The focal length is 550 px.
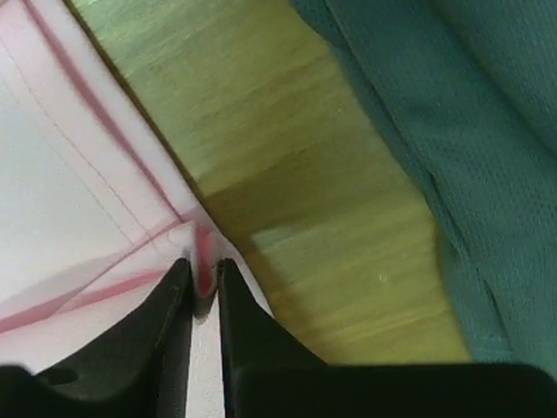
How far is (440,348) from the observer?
17.9 centimetres

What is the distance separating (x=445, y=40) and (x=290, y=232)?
0.070 m

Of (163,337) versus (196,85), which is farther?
(196,85)

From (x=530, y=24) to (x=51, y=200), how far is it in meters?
0.127

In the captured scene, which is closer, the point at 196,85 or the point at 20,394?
the point at 20,394

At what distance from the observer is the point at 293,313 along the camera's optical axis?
174mm

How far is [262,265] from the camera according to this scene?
0.541 feet

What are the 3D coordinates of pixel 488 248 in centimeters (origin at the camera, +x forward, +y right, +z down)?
(13.2, 4.8, 0.9)

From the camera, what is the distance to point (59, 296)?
174 millimetres

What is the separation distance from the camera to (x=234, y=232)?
15.9 cm

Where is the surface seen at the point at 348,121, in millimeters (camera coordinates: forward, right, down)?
(140, 17, -22)

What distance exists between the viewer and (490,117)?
4.58 inches

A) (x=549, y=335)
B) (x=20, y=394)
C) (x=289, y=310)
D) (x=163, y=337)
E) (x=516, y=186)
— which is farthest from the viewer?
(x=289, y=310)

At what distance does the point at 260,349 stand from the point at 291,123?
70mm

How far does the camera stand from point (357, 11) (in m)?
0.105

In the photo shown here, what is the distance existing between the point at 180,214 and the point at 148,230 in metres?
0.012

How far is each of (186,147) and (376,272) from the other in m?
0.066

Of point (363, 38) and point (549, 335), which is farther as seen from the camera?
point (549, 335)

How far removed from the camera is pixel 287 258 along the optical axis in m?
0.163

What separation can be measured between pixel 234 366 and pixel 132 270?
0.094 metres

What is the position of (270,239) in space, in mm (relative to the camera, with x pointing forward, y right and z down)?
(160, -2, 9)

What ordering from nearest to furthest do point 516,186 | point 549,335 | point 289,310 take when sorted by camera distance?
1. point 516,186
2. point 549,335
3. point 289,310

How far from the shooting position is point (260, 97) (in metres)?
0.137
